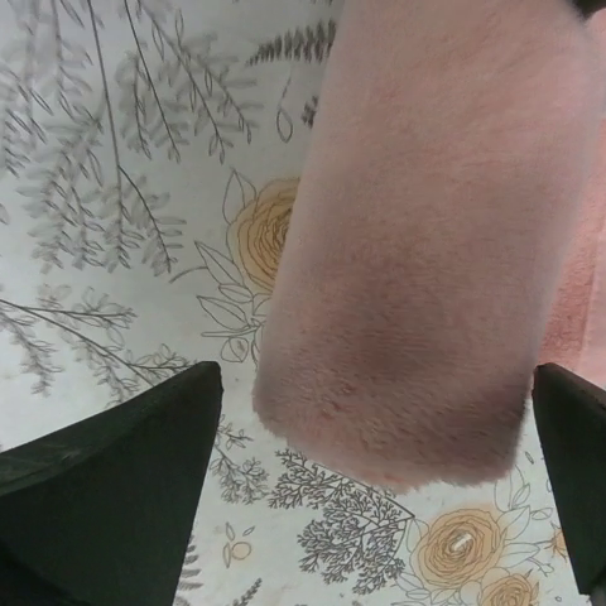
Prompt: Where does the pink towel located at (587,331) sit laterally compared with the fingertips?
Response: 7.6 centimetres to the right

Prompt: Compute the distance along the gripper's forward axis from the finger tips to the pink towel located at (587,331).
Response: about 3.7 centimetres

